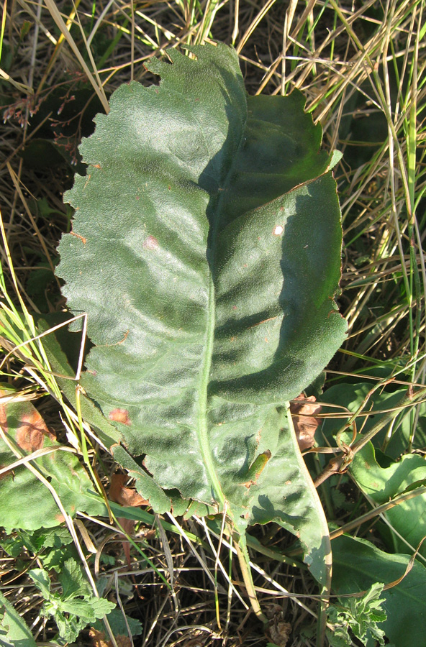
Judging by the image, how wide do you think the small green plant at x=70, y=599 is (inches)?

1.5

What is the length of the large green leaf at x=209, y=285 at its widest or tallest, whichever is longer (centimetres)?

25.8

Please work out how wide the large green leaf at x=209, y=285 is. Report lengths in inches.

5.7

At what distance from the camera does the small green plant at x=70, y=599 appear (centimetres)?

45.1

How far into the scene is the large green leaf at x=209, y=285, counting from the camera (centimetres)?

44.8

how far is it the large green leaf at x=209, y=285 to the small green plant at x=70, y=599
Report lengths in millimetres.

187

